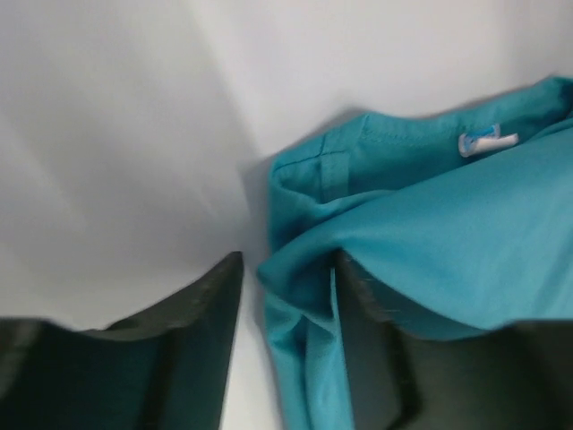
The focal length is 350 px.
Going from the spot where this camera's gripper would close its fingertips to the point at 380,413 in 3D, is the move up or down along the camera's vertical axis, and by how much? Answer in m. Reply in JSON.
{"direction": "down", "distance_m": 0.026}

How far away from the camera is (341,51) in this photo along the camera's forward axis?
149 millimetres

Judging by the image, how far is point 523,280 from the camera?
209mm

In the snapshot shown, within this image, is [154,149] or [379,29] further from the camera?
[379,29]

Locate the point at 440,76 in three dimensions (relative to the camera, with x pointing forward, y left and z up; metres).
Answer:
(0.174, -0.076, 0.071)

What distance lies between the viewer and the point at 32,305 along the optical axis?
0.12m

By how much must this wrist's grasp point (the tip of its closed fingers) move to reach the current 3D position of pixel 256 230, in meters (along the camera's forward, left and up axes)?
(0.004, 0.013, 0.012)

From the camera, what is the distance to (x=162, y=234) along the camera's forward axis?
137mm

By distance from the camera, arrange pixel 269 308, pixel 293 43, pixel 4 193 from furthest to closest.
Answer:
1. pixel 269 308
2. pixel 293 43
3. pixel 4 193

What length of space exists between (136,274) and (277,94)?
0.09m

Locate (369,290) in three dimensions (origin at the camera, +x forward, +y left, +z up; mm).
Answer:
(98, -22, -20)

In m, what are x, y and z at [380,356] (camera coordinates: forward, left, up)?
(0.075, -0.020, -0.030)

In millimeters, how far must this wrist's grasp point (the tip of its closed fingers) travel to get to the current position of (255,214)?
23

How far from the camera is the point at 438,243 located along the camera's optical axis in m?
0.17

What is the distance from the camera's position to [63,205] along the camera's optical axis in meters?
0.12

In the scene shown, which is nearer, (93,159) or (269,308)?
(93,159)

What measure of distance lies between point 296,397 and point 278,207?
10.4 cm

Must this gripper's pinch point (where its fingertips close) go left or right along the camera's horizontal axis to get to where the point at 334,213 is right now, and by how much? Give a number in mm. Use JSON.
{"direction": "right", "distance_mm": 22}

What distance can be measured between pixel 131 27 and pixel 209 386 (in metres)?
0.12

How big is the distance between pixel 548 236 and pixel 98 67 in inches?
9.62

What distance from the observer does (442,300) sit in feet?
0.61

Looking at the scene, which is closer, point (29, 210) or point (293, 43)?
point (29, 210)

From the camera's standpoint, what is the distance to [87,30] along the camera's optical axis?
11.1 cm

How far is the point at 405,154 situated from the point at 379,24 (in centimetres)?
6.0

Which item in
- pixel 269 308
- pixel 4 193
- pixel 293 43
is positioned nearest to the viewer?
pixel 4 193

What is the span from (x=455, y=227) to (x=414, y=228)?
0.03 metres

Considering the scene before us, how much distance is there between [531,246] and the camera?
0.20 meters
